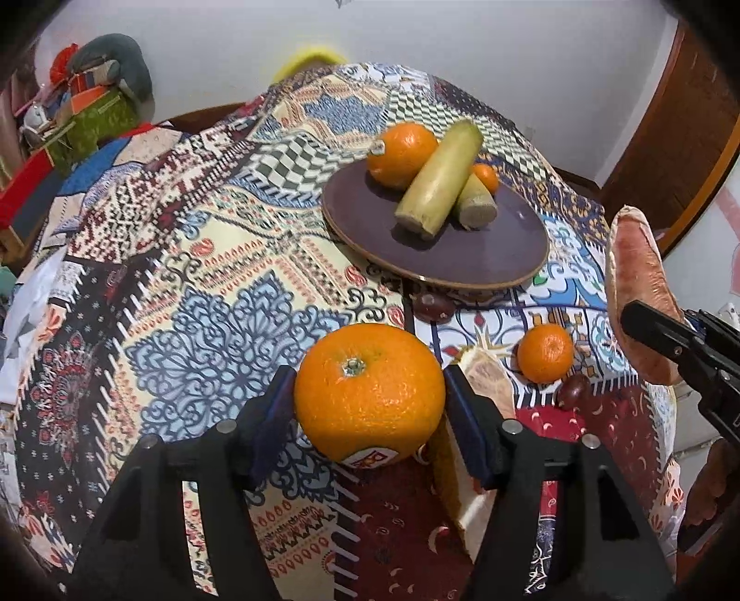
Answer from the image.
- the point at <362, 344> depth from viewpoint: 0.11 meters
- the point at <286, 267> depth from viewpoint: 0.17 meters
- the point at <151, 175> depth from viewpoint: 0.21 meters
- the point at <288, 478> depth from viewpoint: 0.11 meters
- the point at <164, 437> depth from viewpoint: 0.10 meters
- the point at <527, 179> depth from viewpoint: 0.31 meters
- the point at <387, 463> range from camera: 0.10 meters
- estimated 3D distance, the point at <387, 463> to the point at <164, 437>: 0.11 meters
